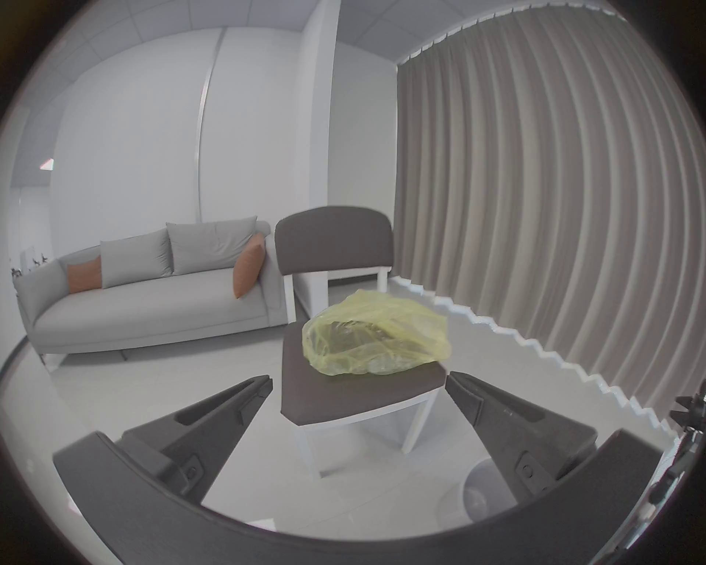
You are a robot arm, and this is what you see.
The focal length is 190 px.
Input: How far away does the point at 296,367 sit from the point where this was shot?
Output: Approximately 0.432 metres.
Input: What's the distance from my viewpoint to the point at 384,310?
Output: Approximately 0.391 metres.
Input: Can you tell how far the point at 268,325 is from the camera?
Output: Approximately 1.146 metres.
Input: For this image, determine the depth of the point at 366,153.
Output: Approximately 1.859 metres.
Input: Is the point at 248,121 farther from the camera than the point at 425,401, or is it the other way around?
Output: The point at 248,121.
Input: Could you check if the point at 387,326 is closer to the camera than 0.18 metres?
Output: No.
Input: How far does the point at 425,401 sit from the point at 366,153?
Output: Approximately 2.269 metres.
